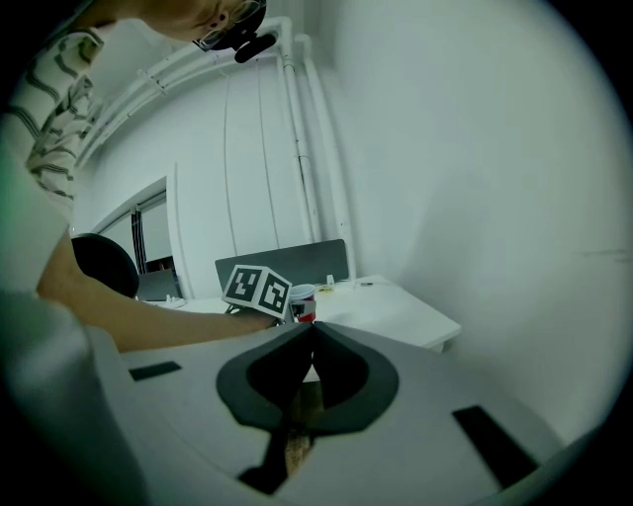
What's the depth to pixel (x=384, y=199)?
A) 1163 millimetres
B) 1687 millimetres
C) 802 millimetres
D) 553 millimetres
C
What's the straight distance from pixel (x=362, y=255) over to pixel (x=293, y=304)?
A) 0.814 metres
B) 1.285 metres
A
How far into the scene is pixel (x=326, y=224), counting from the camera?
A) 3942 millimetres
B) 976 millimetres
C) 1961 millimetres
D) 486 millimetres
B
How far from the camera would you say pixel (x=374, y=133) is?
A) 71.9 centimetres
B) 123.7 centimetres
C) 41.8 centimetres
A
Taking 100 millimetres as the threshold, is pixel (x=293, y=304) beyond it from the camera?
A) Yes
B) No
A
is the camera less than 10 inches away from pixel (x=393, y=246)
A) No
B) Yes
A
